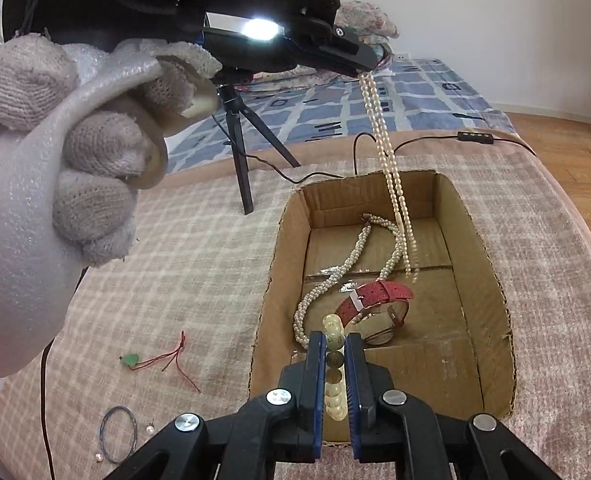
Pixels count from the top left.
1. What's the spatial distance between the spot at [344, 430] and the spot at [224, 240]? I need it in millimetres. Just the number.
303
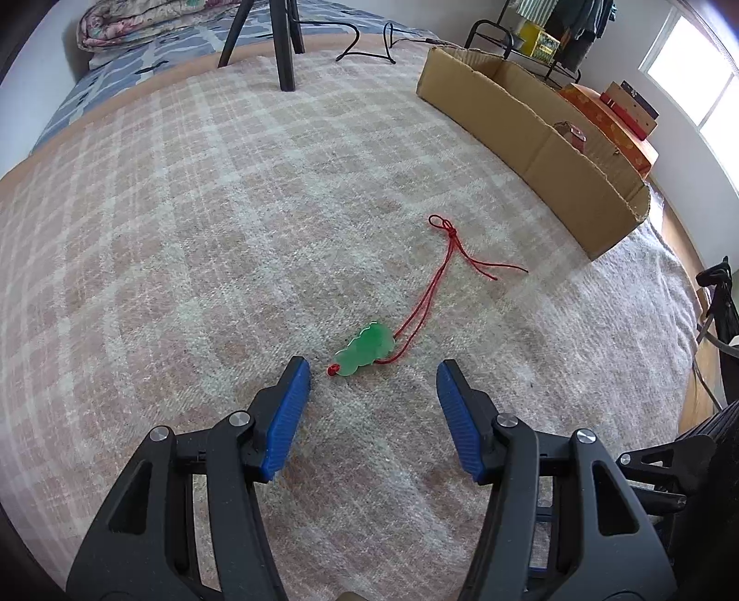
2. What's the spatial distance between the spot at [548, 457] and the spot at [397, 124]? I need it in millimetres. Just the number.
253
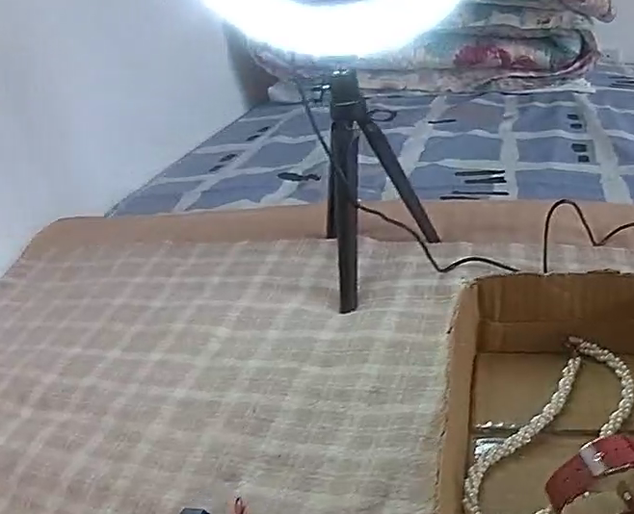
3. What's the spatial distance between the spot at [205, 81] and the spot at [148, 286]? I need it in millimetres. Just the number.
708
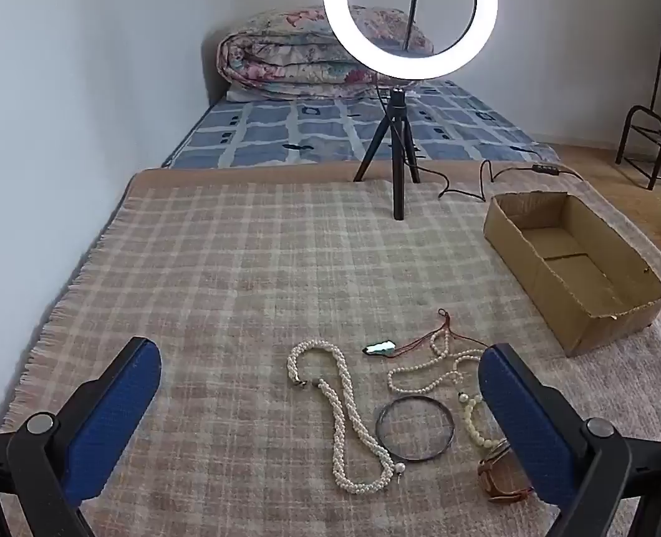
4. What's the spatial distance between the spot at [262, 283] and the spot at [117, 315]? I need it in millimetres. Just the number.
186
